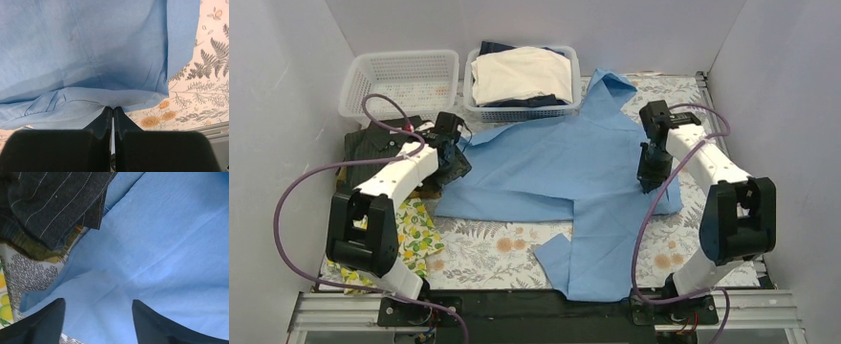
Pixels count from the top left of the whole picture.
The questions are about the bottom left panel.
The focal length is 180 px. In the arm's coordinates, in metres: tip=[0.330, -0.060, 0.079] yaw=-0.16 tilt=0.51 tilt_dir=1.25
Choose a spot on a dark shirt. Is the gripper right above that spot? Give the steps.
Dark shirt: pixel (48, 197)
Spot straight below the gripper: (94, 277)
Gap right in the picture ~ -0.030 m
Gap up in the picture ~ 0.079 m
Picture right, in the arm's axes = (cos(yaw), sin(yaw)) = (cos(-0.16), sin(-0.16)) = (0.987, -0.159)
Picture up, in the arm's axes = (-sin(yaw), cos(yaw)) = (0.159, 0.987)
Move = gap right * picture right + gap up * picture up = -0.030 * (0.987, -0.159) + 0.079 * (0.159, 0.987) = (-0.017, 0.083) m
New position = tip + move = (0.330, -0.060) + (-0.017, 0.083) = (0.313, 0.023) m
Distance to move = sqrt((-0.017)**2 + 0.083**2) = 0.085 m
Lined up (within 0.02 m)? 0.085 >= 0.02, so no
